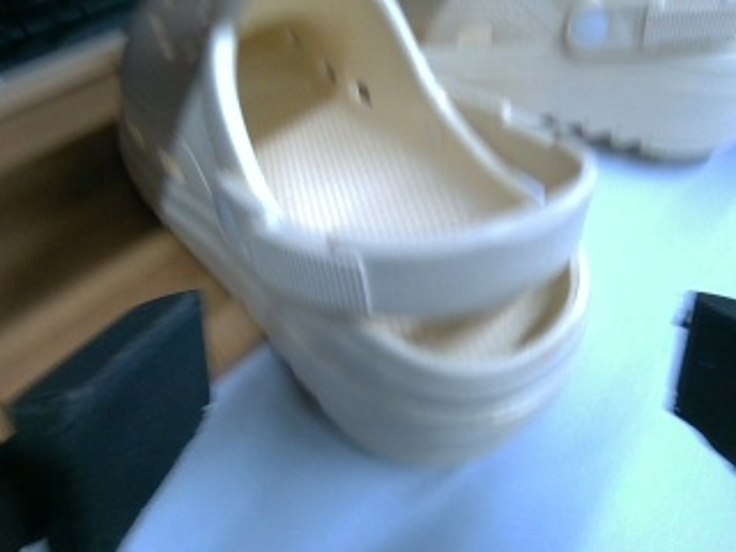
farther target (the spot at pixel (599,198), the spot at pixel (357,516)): The spot at pixel (599,198)
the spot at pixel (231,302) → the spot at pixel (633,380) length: 16.3 cm
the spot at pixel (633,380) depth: 18.9 cm
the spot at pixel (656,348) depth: 19.7 cm
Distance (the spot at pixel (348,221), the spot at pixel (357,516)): 11.9 cm
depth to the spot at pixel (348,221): 22.4 cm
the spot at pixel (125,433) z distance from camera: 6.8 cm
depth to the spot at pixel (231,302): 20.6 cm
